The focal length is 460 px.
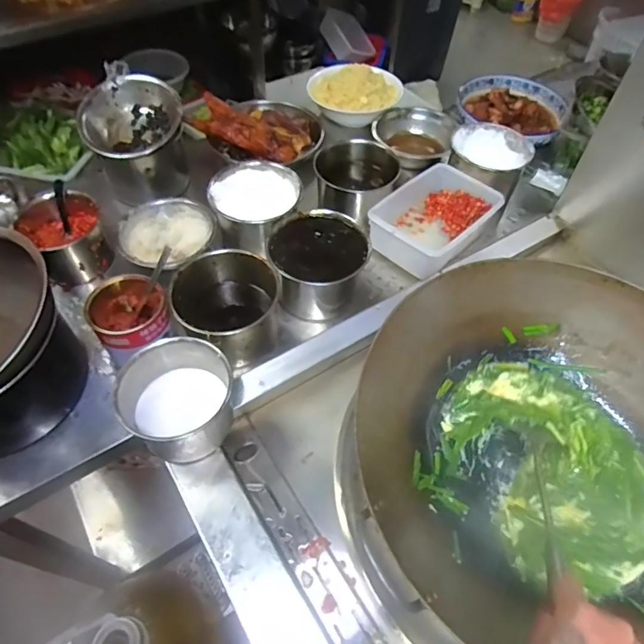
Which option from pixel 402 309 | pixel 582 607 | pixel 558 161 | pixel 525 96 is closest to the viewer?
pixel 582 607

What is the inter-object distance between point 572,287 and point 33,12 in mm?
1504

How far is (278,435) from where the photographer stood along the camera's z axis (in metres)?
0.676

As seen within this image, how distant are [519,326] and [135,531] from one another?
101.2 cm

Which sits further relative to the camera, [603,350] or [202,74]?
[202,74]

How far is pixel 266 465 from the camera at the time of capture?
2.126ft

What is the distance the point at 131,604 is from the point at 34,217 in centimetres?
77.5

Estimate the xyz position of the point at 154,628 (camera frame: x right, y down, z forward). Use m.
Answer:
(-0.347, 0.637, 0.960)

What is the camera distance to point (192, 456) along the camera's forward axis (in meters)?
0.575

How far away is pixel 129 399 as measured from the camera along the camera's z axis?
0.576m

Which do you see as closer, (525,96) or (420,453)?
(420,453)

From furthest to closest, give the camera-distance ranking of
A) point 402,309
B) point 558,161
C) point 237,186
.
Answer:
point 558,161 > point 237,186 > point 402,309

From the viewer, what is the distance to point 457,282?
2.030ft

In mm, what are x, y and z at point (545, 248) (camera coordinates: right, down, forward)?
(436, -142, 900)

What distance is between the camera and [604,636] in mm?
337

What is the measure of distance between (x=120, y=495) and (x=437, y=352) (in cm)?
94.6

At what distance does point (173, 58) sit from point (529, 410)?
5.857 feet

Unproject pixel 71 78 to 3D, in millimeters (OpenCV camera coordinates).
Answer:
(-950, -923, 1752)

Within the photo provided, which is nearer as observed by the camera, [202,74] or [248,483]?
[248,483]

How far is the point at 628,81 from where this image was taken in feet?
2.225

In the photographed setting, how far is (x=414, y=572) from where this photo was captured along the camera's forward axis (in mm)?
480

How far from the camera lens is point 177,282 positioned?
66.2 centimetres

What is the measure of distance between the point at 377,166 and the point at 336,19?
150.8 centimetres
